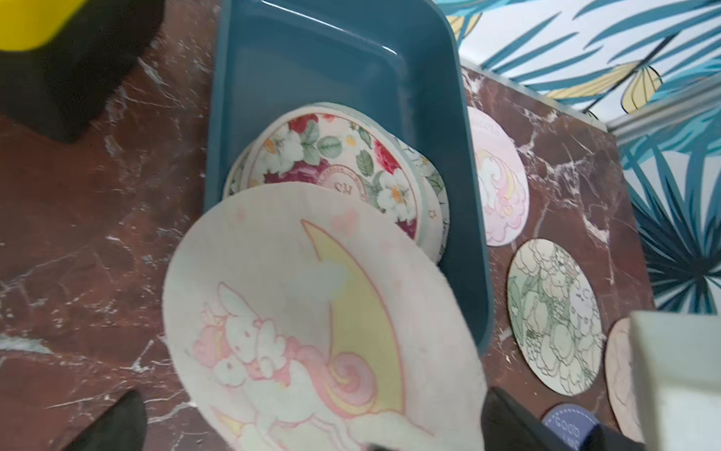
How far away from the viewer does the storage box at column 328, row 28 sit? No need to be exact.
Answer: About 15 in
Estimate the distance that separates the spot at column 319, row 111 and the storage box at column 328, row 28. No need to be exact.
Answer: About 4 in
Between the spot at column 696, row 206 and the spot at column 498, row 420, what's closest to the camera?
Answer: The spot at column 498, row 420
Between the spot at column 116, row 255 and the spot at column 498, row 420, how far is it? No need to be exact.
Answer: About 10 in
